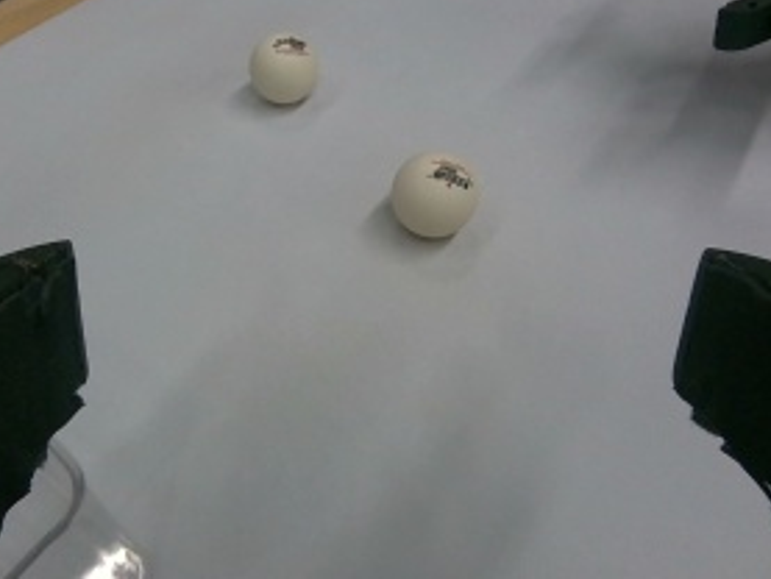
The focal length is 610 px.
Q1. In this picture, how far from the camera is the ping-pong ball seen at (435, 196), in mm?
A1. 267 millimetres or so.

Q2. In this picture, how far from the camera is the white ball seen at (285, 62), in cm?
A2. Estimated at 33.7 centimetres.

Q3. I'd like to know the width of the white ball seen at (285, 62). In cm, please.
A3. I'd put it at 3.6 centimetres.

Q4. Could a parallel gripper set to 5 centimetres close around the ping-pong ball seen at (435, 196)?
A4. yes

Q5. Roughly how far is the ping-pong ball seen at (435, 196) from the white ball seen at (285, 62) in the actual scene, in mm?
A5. roughly 128 millimetres

